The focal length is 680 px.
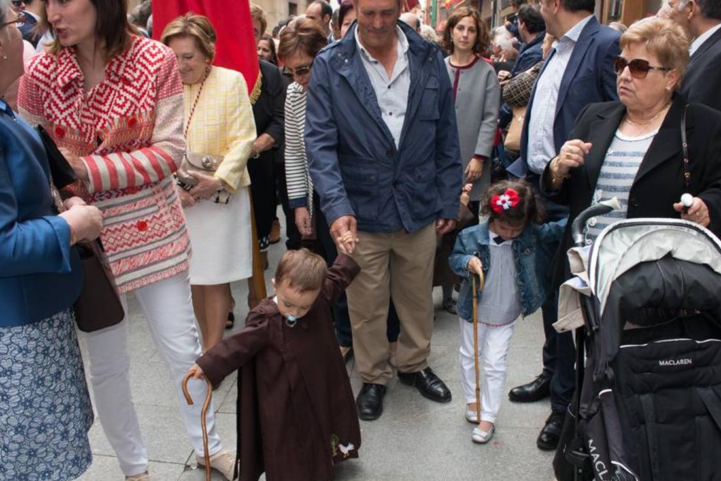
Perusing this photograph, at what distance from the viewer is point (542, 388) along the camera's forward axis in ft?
12.9

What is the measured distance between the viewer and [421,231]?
12.3 ft

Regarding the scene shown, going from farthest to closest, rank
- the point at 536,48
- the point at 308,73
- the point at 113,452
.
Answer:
the point at 536,48 > the point at 308,73 > the point at 113,452

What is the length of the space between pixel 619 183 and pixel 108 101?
2089mm

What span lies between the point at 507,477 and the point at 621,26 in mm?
4104

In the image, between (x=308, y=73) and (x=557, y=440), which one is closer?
(x=557, y=440)

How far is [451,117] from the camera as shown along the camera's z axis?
3789mm

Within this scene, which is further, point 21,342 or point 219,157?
point 219,157

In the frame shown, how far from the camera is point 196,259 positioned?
4.03 meters

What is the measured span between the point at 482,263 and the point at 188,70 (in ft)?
6.31

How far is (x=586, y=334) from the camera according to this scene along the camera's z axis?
254 cm

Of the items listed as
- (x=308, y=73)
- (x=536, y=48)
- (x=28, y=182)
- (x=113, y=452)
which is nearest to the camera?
(x=28, y=182)

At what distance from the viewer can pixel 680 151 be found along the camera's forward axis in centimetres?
272

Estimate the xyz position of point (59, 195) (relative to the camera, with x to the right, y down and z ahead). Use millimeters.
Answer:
(-1082, -161, 2476)

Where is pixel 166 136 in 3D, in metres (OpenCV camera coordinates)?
(-0.78, -0.42, 2.77)

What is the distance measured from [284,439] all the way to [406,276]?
1.25 metres

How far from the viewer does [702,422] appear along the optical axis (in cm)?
235

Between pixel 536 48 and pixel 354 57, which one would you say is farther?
pixel 536 48

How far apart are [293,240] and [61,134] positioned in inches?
113

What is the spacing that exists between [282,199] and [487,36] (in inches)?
89.2

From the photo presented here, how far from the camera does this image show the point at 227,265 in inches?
161

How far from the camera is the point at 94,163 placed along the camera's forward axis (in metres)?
2.57

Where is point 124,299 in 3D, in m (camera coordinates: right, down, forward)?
(-1.01, 0.25, 2.93)
